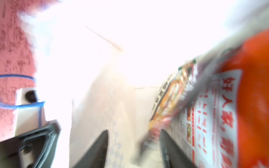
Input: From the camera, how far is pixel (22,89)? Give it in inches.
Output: 6.4 inches.
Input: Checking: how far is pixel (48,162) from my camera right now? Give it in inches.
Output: 4.8 inches.
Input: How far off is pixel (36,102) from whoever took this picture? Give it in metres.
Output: 0.171 metres.
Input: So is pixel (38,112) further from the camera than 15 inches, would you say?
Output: No.
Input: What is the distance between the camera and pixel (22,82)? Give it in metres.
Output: 0.407 metres.
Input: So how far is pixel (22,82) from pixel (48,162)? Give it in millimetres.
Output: 476 millimetres.
